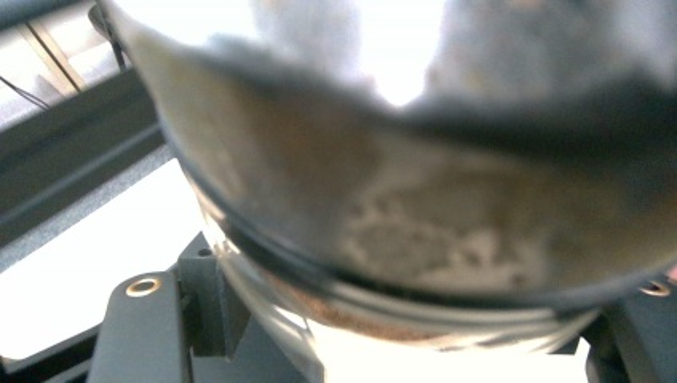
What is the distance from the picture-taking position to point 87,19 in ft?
4.131

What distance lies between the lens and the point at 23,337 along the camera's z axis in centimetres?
32.9

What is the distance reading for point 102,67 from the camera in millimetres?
1356

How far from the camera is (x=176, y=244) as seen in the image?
0.390m

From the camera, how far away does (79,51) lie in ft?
4.176

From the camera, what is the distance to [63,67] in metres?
1.275

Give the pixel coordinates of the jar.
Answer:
(414, 208)
